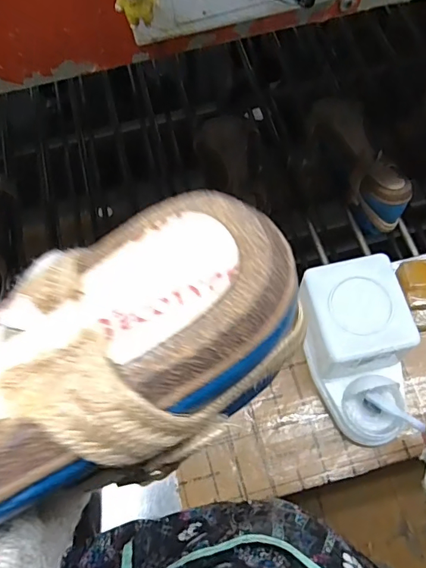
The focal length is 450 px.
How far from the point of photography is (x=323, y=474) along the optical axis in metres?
0.504

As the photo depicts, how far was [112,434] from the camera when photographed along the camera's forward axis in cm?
11.5

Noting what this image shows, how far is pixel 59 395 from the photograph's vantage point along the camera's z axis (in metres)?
0.116

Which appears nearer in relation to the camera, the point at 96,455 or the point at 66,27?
the point at 96,455

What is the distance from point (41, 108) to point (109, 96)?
191 millimetres

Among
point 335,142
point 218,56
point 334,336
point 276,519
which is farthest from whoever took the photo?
point 218,56

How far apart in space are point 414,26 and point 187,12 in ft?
2.985

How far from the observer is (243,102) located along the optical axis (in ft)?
5.139

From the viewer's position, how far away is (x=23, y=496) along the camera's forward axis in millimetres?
117

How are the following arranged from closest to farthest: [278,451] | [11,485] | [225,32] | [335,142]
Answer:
1. [11,485]
2. [225,32]
3. [278,451]
4. [335,142]

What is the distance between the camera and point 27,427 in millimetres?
114

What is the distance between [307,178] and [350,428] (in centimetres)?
70.5

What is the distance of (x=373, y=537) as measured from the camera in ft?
3.810

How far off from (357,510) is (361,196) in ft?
3.041

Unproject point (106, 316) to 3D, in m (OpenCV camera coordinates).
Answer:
(-0.030, 0.009, 0.129)

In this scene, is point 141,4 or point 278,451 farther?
point 278,451

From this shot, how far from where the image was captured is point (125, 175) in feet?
3.795

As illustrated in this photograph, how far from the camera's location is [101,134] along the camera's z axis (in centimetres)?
113.7

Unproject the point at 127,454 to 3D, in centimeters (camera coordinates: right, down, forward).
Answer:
(-2.3, 4.6, 12.1)

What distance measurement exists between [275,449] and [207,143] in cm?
46.4

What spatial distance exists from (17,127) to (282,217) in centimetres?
72.7

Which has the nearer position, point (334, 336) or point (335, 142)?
point (334, 336)

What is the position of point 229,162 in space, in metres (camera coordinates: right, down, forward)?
(0.025, -0.180, 0.681)
